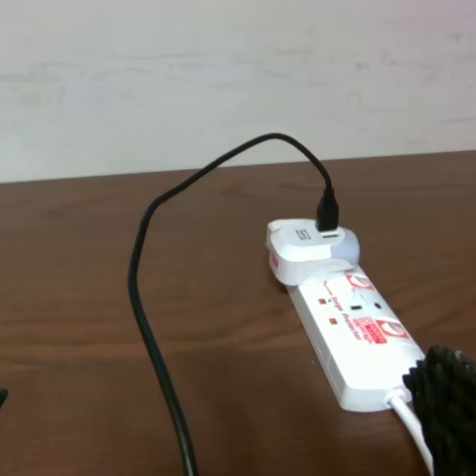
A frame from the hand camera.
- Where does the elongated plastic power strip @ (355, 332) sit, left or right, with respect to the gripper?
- Right, that's it.
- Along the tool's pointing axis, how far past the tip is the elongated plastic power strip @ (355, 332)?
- The elongated plastic power strip @ (355, 332): 7 inches.
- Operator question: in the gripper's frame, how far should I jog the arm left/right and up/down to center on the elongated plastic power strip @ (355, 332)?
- Shift 4 inches right and 4 inches down.
